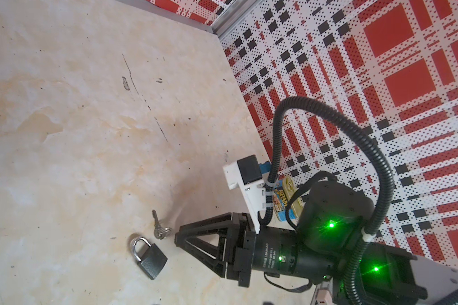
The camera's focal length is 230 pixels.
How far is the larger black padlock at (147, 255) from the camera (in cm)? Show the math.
True size ≈ 3.1 cm
Endpoints: (138, 264), (158, 247)
Apparent size = sqrt((158 - 138)^2 + (264 - 247)^2) = 26 px
Distance = focal length * true size / apparent size = 230 * 3.1 / 26 = 27.4 cm
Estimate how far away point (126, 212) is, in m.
0.300
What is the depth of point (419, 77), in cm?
49.7
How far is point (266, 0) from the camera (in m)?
0.615
